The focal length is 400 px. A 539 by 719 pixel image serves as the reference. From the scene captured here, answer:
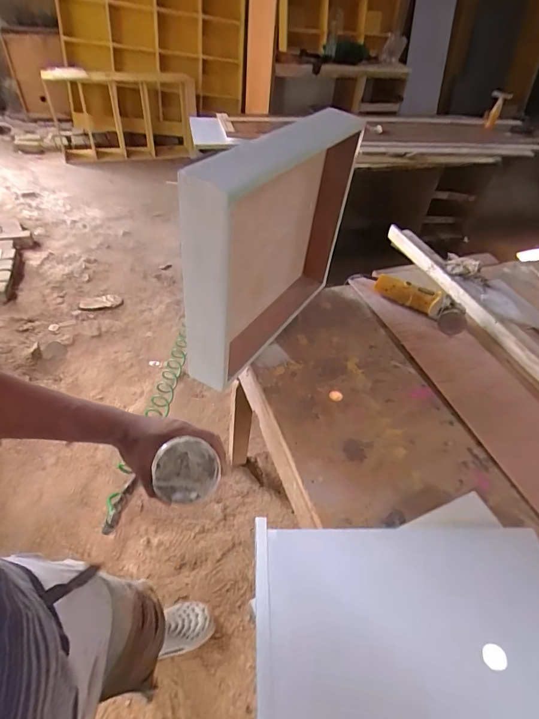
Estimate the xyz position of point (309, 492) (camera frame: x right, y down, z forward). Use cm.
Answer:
(7.7, 25.4, 75.7)

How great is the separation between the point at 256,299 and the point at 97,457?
3.376 ft

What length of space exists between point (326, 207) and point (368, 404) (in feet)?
1.711

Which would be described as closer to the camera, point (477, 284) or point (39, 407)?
point (39, 407)

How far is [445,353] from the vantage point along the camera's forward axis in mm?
1043

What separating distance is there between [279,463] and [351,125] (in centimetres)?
77.8

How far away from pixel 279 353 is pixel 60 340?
1.424 m

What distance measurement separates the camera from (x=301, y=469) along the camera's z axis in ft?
2.599

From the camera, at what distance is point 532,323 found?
3.765 ft

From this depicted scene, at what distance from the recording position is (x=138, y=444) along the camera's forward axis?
20.12 inches

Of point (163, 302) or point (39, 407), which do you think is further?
point (163, 302)

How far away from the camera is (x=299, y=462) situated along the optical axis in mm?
803

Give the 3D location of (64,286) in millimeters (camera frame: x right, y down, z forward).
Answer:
(-1123, -402, 2170)

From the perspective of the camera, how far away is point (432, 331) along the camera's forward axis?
3.652 feet

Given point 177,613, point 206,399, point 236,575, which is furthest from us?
point 206,399

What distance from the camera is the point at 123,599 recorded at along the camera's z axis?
0.648 metres

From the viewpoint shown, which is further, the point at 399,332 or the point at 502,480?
the point at 399,332

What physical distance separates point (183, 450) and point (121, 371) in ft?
5.087

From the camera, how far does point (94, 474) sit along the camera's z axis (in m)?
1.516

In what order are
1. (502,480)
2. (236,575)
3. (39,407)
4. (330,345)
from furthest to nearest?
(236,575) > (330,345) > (502,480) > (39,407)

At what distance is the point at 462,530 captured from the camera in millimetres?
680

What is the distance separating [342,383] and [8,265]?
1.999 metres

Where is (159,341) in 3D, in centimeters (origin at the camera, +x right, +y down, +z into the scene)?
(-56.3, -9.3, 202.1)
